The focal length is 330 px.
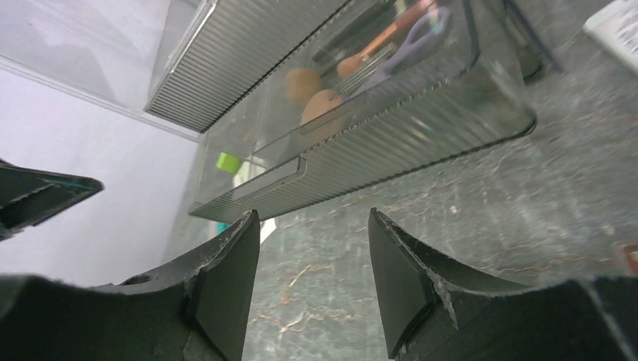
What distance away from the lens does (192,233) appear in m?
0.571

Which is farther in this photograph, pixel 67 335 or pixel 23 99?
pixel 23 99

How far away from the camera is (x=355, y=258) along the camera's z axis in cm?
25.0

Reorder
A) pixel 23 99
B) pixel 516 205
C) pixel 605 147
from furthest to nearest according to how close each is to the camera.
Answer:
pixel 23 99
pixel 516 205
pixel 605 147

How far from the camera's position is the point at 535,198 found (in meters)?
0.165

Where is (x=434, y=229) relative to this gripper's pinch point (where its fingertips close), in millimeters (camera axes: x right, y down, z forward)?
(76, 13, 56)

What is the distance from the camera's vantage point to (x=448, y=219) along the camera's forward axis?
20.0 centimetres

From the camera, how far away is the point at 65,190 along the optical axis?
31.6 centimetres

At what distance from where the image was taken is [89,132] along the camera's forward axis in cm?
67.2

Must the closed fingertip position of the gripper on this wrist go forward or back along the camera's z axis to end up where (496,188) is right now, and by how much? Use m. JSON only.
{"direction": "forward", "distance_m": 0.033}

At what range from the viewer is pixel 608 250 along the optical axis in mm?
137

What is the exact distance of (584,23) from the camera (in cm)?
17.1

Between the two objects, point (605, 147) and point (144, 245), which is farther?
point (144, 245)

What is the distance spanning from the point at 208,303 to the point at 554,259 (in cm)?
15.6

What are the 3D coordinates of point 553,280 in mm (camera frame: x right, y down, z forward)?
(109, 46, 149)

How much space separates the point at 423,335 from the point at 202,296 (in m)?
0.052

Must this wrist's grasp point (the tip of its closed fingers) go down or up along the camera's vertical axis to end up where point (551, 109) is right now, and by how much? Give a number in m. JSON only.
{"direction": "up", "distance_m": 0.055}

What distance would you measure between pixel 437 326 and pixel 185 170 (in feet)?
2.615

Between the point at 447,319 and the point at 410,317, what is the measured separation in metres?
0.025

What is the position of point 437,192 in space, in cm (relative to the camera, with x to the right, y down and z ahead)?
(7.8, 0.7, 21.1)

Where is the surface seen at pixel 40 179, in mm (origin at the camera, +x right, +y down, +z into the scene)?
(-262, -2, 305)

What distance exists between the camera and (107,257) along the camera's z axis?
2.246ft

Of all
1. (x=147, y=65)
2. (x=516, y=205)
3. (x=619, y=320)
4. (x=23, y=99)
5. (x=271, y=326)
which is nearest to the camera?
(x=619, y=320)

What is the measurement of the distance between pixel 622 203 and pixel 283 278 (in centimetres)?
25.6

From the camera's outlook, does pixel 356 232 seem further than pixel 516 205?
Yes

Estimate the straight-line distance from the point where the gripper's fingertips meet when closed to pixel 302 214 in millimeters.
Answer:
177

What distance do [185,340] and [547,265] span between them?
0.161m
